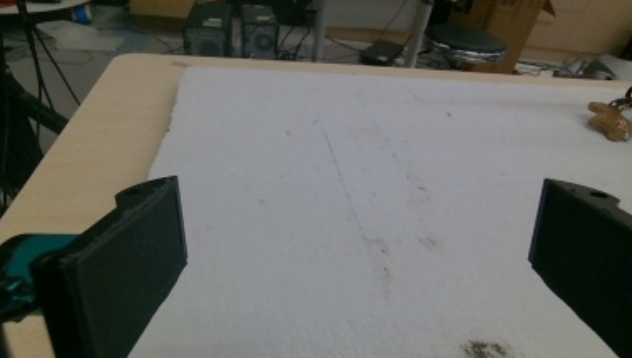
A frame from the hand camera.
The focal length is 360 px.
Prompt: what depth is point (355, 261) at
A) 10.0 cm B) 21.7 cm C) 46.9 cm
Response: B) 21.7 cm

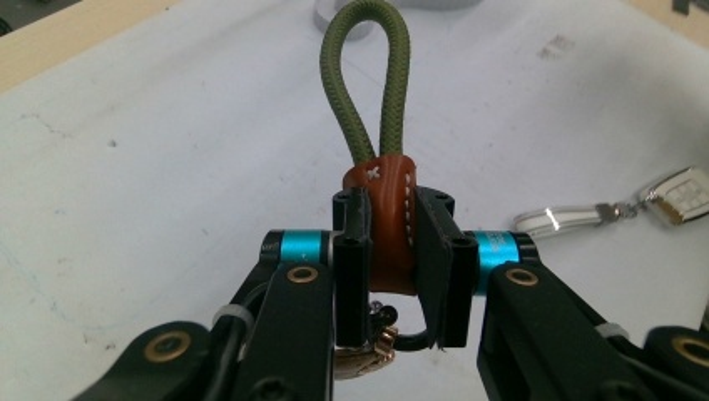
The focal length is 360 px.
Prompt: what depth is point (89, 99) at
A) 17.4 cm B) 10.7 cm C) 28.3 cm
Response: C) 28.3 cm

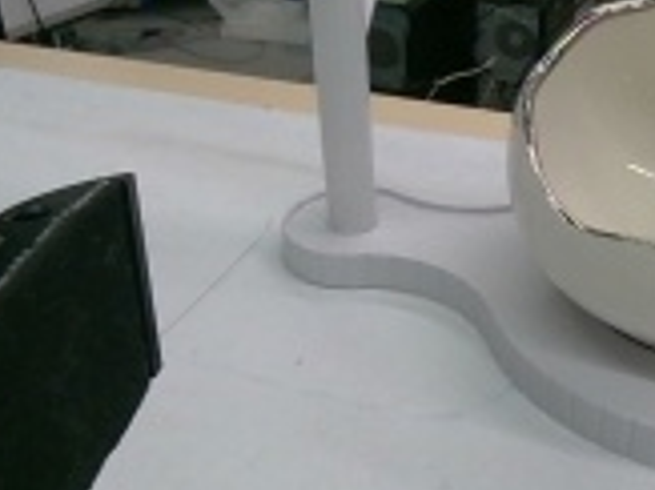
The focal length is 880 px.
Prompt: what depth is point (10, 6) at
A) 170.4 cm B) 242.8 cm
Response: B) 242.8 cm

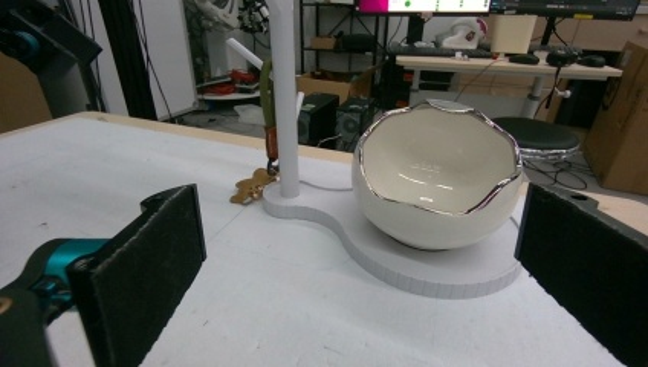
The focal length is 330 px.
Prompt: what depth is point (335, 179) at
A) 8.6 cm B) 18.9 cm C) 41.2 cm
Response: C) 41.2 cm

